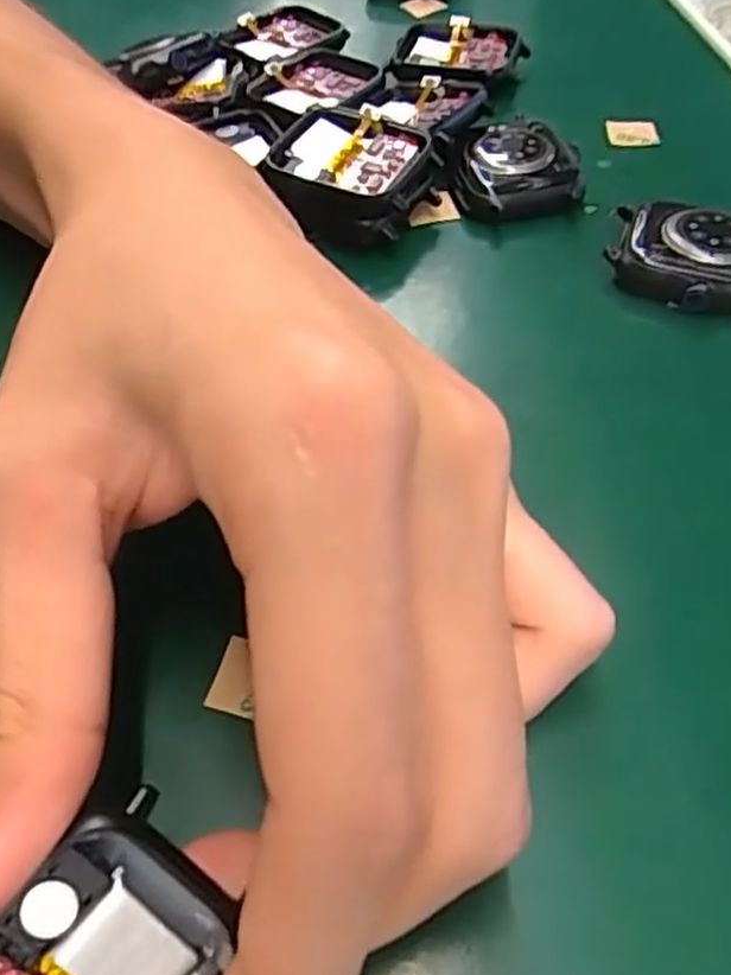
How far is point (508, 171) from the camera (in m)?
0.244
